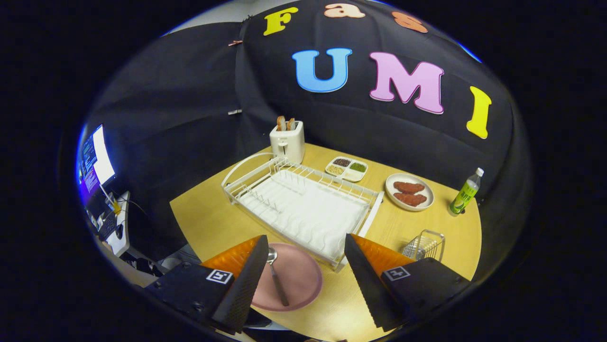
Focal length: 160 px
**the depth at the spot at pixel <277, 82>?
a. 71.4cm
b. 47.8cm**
a

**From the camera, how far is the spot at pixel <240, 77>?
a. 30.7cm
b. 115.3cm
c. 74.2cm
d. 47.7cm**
c

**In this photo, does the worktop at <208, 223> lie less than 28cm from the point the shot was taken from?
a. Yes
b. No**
b

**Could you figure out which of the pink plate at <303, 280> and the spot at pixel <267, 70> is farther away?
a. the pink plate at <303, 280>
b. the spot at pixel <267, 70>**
b

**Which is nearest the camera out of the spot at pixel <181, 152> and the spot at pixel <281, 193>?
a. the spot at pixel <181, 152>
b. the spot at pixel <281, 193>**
b

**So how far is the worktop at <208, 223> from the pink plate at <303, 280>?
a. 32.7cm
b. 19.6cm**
a

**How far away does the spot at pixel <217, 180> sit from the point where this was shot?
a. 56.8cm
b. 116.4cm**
a

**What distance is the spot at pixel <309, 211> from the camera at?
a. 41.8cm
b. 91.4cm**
a

